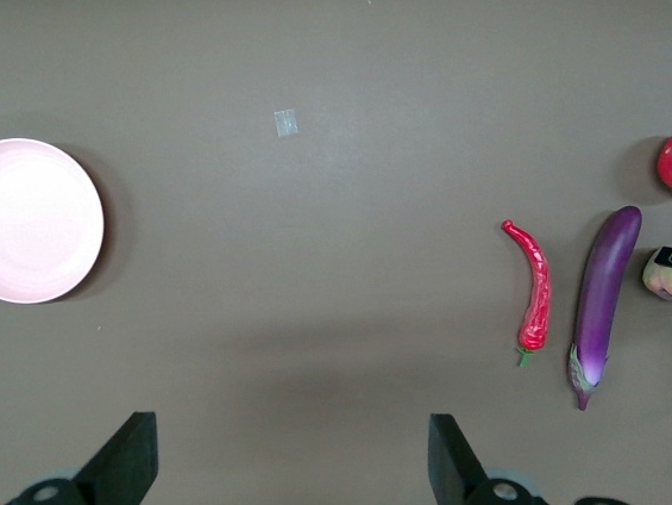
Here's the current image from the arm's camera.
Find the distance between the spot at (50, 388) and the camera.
58.7 cm or so.

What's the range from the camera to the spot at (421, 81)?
Maybe 55.1 cm.

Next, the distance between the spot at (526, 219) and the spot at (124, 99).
Around 51.3 cm.

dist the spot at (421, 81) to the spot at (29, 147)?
~48.1 cm

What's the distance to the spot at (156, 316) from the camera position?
Depth: 57.8 cm.

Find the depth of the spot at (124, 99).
It's 55.5 cm away.

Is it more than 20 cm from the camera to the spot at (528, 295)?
Yes.

